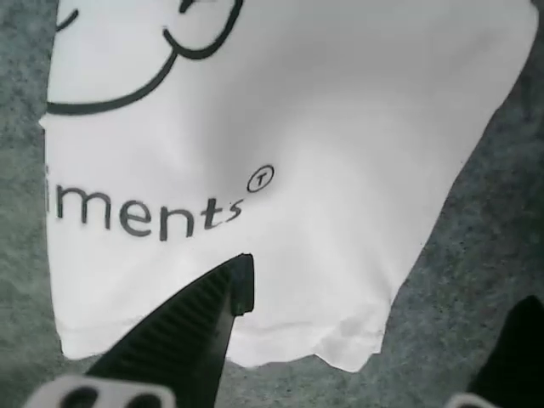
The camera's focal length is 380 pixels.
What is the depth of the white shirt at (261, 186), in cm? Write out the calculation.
Physical size ≈ 17.2 cm
Endpoints: (46, 186), (451, 186)
Size in pixels = 451 − 46 = 405 px
Distance from the camera = focal length × physical size / size in pixels = 380 × 17.2 / 405 = 16.1 cm
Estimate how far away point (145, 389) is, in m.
0.08
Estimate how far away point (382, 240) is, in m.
0.18
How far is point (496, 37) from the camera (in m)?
0.14
